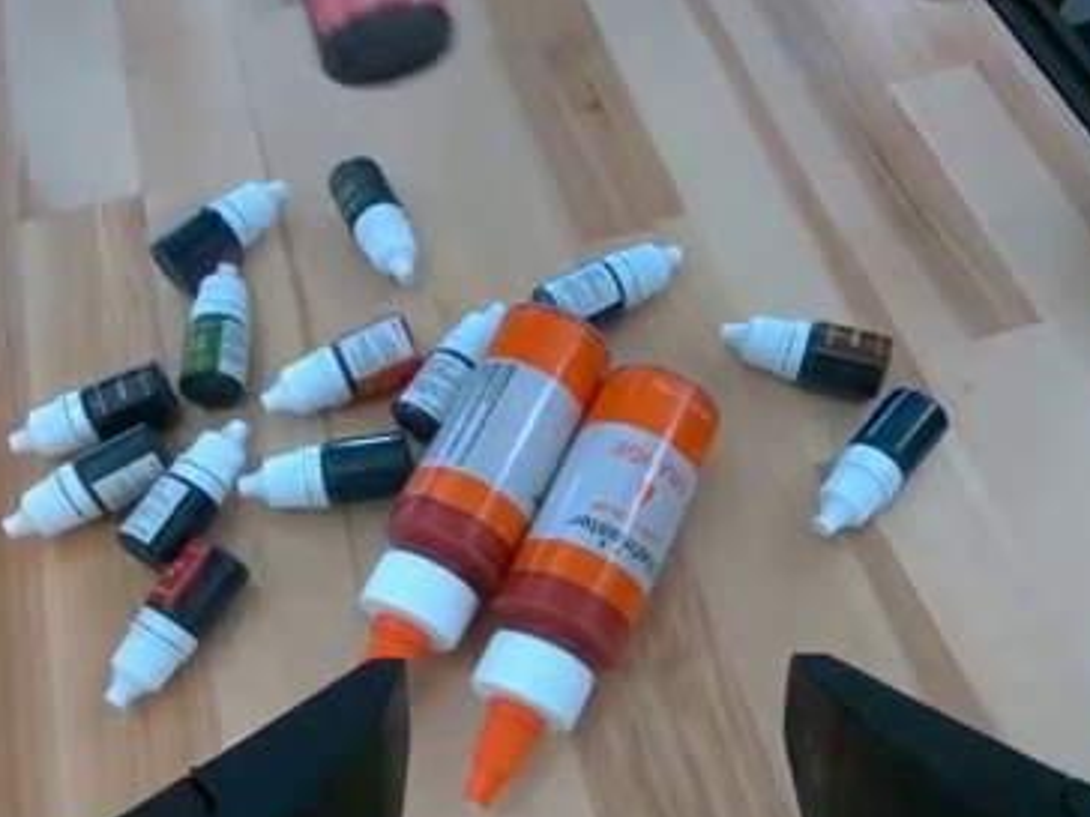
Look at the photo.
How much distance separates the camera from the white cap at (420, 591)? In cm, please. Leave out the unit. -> 23.7
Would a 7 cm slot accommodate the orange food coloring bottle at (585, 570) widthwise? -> yes
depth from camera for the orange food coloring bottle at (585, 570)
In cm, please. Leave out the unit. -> 23.2
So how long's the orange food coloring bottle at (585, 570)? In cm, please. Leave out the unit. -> 11.9
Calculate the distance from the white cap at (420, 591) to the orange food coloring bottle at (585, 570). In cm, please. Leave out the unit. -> 4.0
